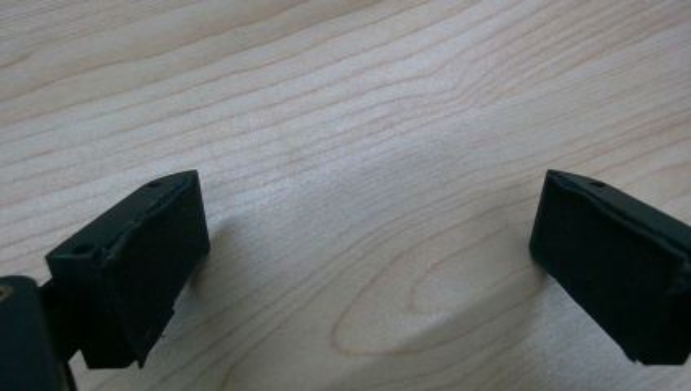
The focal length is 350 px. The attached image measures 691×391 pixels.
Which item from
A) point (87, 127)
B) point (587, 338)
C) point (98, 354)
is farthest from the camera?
point (87, 127)

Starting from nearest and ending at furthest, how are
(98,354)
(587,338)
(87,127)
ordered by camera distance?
1. (98,354)
2. (587,338)
3. (87,127)

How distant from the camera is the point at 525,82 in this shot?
11.8 centimetres

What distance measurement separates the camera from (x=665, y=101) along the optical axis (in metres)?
0.116

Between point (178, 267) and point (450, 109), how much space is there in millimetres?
90

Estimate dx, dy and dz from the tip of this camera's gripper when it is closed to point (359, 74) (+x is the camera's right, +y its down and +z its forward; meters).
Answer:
(-0.006, -0.047, 0.006)

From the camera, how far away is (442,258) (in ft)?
0.310

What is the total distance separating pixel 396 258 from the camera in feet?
0.309

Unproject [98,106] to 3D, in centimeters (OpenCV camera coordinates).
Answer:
(-7.8, -2.8, 11.1)

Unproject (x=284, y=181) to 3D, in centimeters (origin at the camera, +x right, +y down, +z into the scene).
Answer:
(-1.7, -0.4, 10.2)

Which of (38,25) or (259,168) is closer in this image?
(259,168)

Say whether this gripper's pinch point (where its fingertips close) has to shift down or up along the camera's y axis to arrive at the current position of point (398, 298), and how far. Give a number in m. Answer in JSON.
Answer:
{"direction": "down", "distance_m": 0.020}

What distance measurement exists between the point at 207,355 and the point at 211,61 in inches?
3.63

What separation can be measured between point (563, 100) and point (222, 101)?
0.365ft

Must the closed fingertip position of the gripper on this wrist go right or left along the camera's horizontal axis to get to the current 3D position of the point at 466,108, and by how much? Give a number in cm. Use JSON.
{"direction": "right", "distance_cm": 2.9}

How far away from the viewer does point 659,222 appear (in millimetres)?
58

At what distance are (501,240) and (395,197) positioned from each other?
0.102 feet

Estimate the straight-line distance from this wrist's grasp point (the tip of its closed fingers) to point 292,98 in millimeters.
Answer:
47

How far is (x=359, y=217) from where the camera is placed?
0.099 meters

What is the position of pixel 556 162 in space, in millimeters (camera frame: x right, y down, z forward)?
(65, -10, 106)

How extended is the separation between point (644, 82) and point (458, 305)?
103 mm

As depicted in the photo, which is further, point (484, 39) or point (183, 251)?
point (484, 39)

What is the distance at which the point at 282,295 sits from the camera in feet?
0.295

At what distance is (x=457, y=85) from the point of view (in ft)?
0.384

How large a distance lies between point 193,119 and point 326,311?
0.234ft

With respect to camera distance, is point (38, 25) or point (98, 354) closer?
point (98, 354)

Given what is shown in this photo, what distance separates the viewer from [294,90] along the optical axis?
115mm
